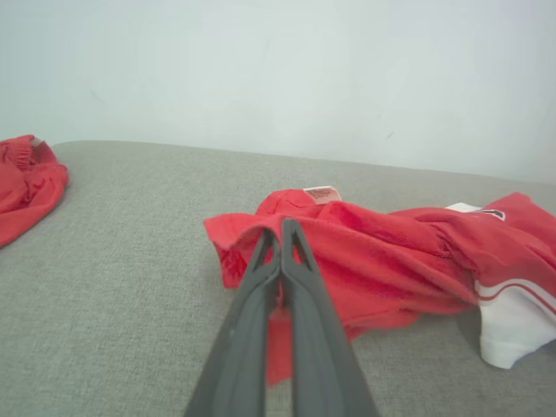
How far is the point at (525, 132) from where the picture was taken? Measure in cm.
59.5 centimetres
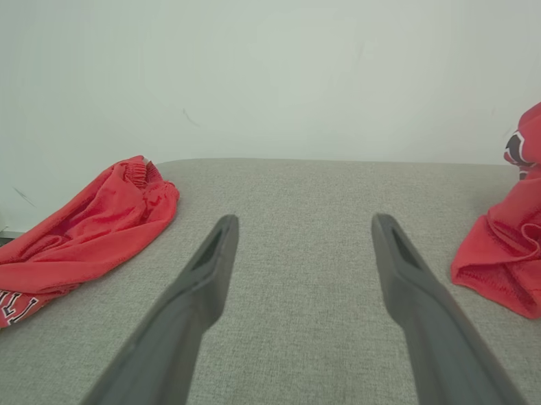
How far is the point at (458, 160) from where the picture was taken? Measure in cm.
58.8 centimetres
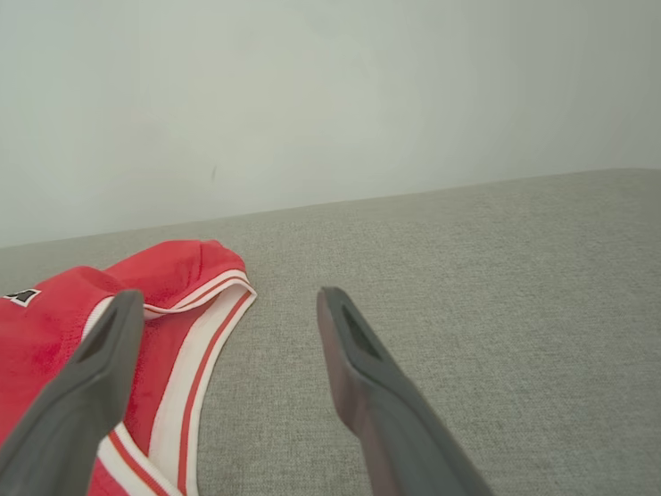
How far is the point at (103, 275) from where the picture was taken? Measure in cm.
22.6 centimetres
